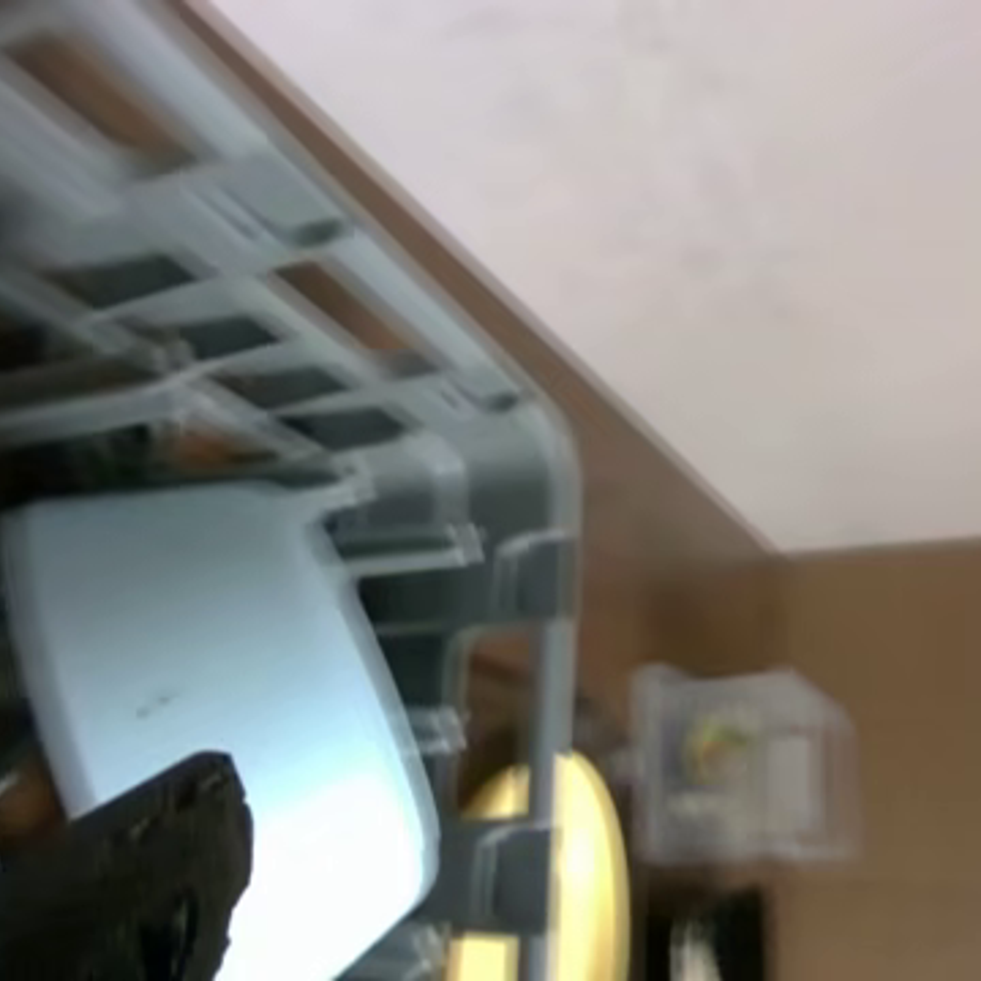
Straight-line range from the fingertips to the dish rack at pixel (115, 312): 8.2 inches.
